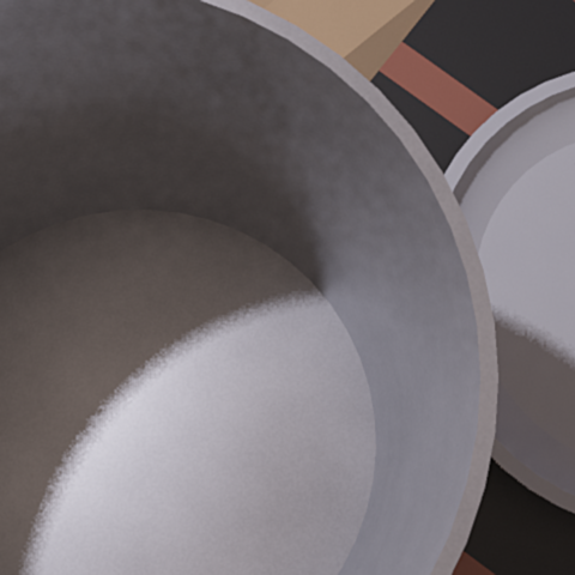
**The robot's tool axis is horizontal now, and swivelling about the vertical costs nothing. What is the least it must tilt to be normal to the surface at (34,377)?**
About 90°

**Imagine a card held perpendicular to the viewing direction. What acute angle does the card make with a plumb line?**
About 77°

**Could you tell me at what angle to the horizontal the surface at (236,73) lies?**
About 88°

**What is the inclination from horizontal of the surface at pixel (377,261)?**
About 86°

